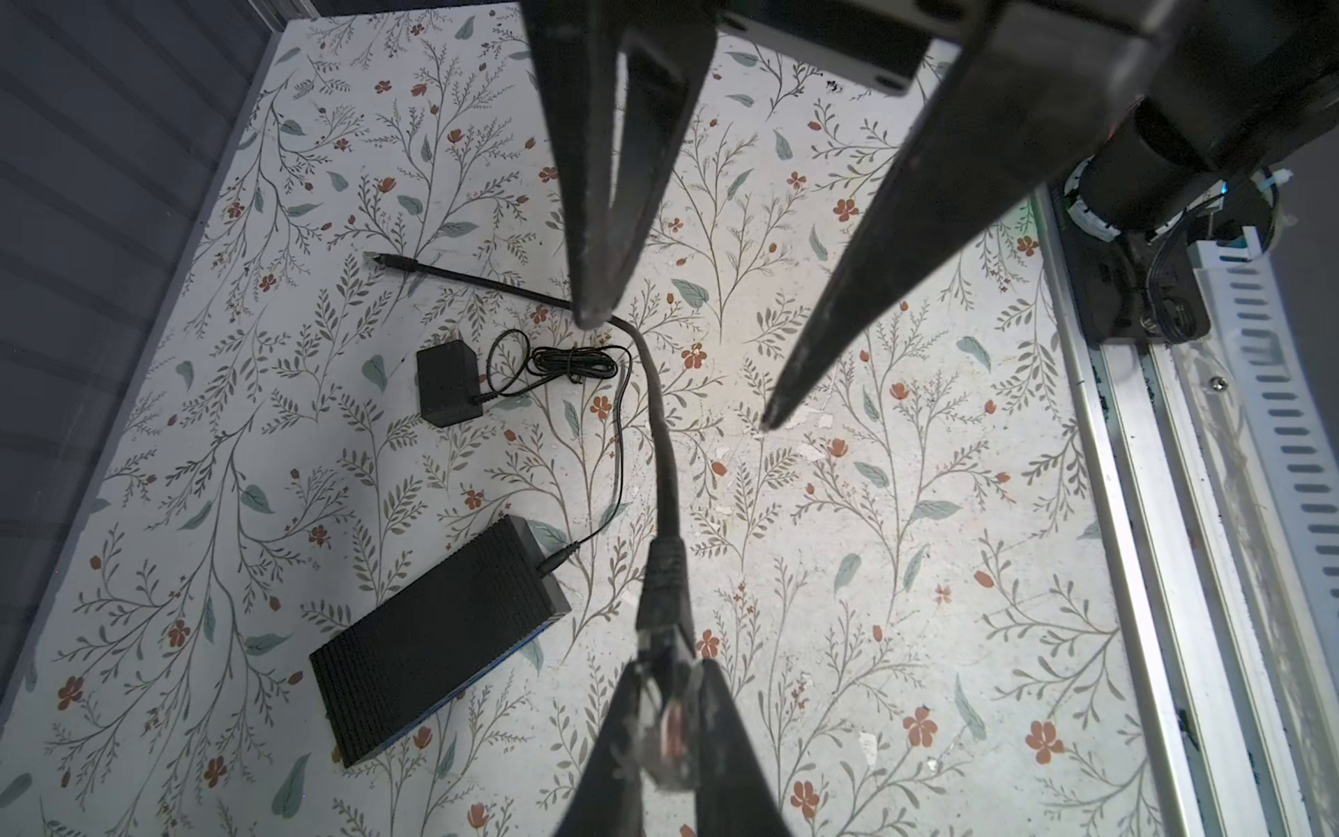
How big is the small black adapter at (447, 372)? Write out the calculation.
True span ≈ 5.5 cm
Edge pixels: (444, 343), (453, 424)
Span in the image = √((453 − 444)² + (424 − 343)²) = 81 px
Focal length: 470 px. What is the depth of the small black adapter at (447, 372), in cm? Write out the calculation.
Distance = focal length × true span ÷ span in the image = 470 × 5.5 ÷ 81 = 31.9 cm
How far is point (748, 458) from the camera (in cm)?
31.7
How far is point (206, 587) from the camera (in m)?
0.329
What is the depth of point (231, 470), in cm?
35.4
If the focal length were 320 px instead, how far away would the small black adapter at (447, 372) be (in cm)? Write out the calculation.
Distance = focal length × true span ÷ span in the image = 320 × 5.5 ÷ 81 = 21.7 cm
